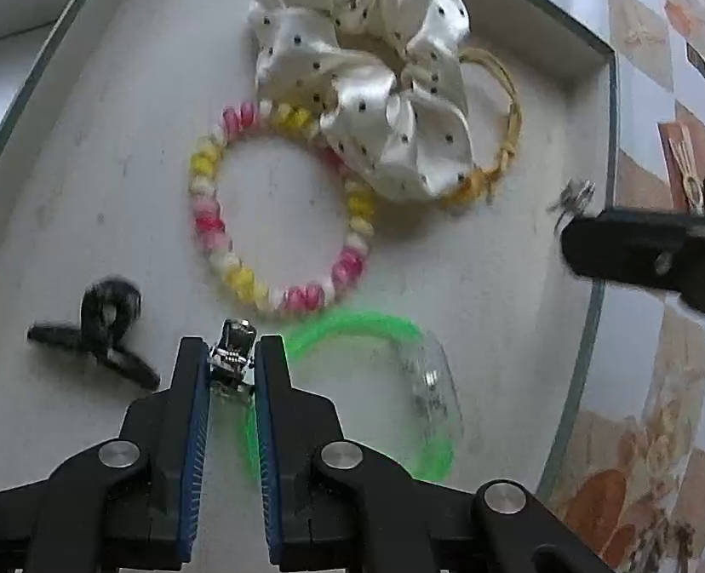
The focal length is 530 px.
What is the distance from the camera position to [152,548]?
63 millimetres

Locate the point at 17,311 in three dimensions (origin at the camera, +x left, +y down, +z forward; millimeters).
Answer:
(108, 11, 147)

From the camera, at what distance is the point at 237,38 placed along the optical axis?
0.588ft

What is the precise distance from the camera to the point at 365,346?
0.185m

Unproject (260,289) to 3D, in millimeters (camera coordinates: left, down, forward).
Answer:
(29, 1, 166)

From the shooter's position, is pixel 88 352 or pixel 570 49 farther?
pixel 570 49

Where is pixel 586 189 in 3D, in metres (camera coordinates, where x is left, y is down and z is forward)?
(-0.076, -0.028, 0.155)

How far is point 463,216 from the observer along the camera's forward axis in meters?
0.205

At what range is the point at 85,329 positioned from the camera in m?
0.140

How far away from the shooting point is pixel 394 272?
0.192 meters

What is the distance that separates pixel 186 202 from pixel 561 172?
168 millimetres

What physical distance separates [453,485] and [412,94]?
0.146 m

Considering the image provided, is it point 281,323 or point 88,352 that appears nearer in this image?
point 88,352

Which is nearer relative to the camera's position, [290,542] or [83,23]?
[290,542]

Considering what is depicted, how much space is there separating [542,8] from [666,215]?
122 millimetres

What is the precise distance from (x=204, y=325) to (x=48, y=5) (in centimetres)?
75.1

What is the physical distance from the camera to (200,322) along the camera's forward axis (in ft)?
0.547

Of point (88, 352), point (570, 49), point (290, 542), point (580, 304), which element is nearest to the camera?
point (290, 542)

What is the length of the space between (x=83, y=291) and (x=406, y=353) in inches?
4.45

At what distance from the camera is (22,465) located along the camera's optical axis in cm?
14.4

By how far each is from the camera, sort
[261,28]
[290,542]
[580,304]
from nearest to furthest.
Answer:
[290,542], [261,28], [580,304]

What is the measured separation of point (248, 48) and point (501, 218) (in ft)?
0.400

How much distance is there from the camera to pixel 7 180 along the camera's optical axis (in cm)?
13.5
